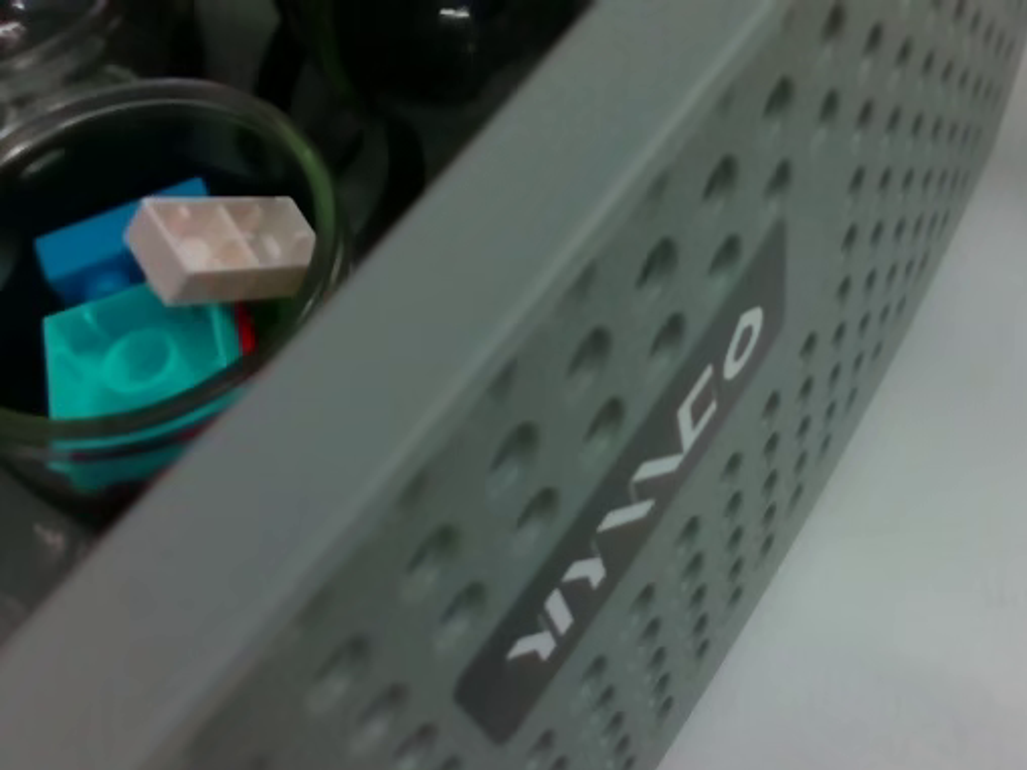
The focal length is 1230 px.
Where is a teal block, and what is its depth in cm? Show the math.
Location: (128, 352)
Opposite edges: (48, 377), (232, 316)
Span in pixels = √((232 - 48)² + (377 - 316)²) = 194 px
Actual span ≈ 3.4 cm
Depth = focal length × actual span / span in pixels = 1230 × 3.4 / 194 = 21.6 cm
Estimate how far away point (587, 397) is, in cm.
10.1
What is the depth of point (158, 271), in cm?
21.6
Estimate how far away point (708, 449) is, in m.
0.14
